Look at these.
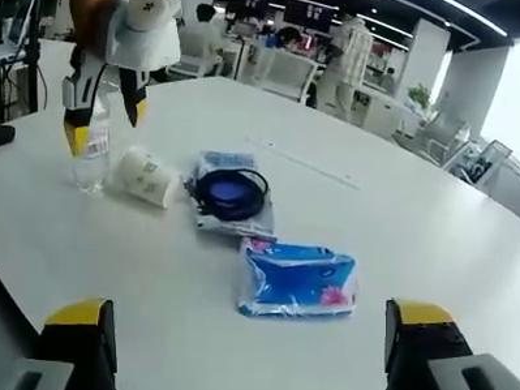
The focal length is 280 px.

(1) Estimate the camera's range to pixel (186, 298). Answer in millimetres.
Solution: 257
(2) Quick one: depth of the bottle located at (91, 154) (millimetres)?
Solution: 306
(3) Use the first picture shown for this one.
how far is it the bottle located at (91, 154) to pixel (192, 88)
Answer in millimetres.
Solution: 715
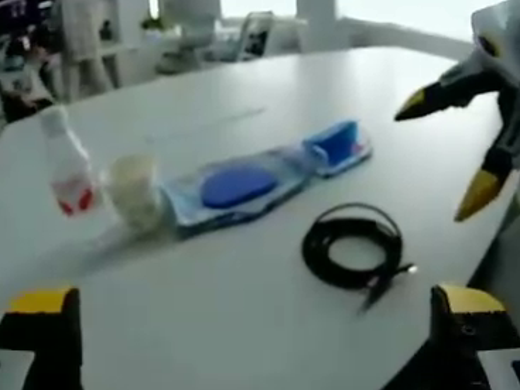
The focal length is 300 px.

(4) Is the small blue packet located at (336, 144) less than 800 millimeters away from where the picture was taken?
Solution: yes
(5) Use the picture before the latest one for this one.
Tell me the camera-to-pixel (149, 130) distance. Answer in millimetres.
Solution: 552
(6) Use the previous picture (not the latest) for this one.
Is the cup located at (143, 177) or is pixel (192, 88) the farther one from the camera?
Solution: pixel (192, 88)
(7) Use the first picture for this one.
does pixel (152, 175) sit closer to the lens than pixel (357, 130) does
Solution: yes
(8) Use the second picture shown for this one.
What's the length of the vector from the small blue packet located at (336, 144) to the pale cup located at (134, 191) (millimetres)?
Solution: 326
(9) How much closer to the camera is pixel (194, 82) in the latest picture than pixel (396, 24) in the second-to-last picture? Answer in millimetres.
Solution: 3592
